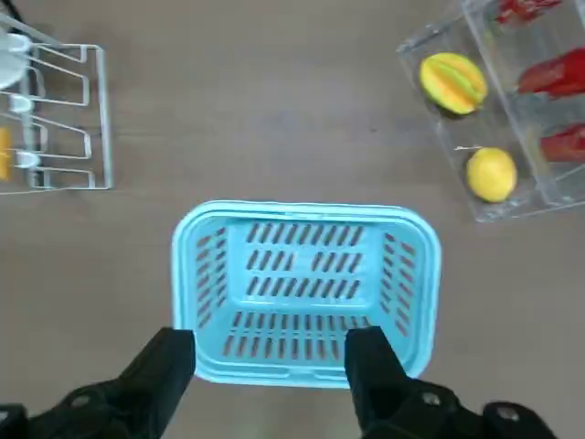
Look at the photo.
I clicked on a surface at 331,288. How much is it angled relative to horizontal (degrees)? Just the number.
0
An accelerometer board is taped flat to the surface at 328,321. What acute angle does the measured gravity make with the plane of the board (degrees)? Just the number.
7
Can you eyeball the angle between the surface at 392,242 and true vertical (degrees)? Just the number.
5
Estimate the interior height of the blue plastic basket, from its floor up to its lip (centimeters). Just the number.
17.9
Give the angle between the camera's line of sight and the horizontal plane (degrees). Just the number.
81
